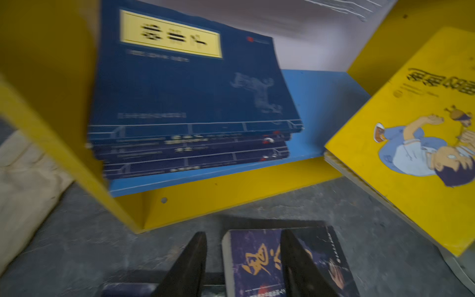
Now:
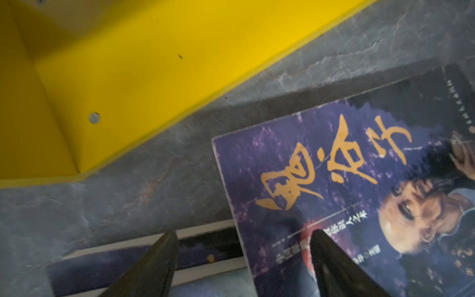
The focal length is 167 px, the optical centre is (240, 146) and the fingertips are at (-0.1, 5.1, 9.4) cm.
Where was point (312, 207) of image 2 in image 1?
[265, 278]
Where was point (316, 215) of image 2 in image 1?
[266, 282]
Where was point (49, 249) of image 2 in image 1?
[92, 278]
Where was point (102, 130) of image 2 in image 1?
[165, 208]
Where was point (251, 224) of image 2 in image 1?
[238, 276]
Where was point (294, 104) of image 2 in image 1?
[263, 224]
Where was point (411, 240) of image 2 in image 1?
out of view
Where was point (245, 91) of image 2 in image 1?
[241, 210]
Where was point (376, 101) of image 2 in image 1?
[298, 234]
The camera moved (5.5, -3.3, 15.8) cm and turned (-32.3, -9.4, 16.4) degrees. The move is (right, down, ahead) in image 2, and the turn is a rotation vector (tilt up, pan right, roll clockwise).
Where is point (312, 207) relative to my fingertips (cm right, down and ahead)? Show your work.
Same point in image 1: (265, 278)
Lens distortion: small, but non-square pixels can throw off triangulation
Depth by eye: about 10.7 cm
Right of the camera: about 4.6 cm
Down from the camera: about 3.7 cm
Offset = (right, down, depth) - fingertips = (4.6, 3.7, 10.7) - (-0.1, 5.1, 9.4) = (4.7, -1.4, 1.3) cm
Between the fingers? no
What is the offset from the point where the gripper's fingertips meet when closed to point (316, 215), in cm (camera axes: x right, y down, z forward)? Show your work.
Same point in image 1: (266, 282)
Lens distortion: small, but non-square pixels can throw off triangulation
Depth by eye: about 10.6 cm
Right of the camera: about 4.8 cm
Down from the camera: about 4.1 cm
Offset = (right, down, depth) - fingertips = (4.8, 4.1, 10.6) - (-0.1, 5.1, 9.4) = (4.9, -1.0, 1.2) cm
Between the fingers? maybe
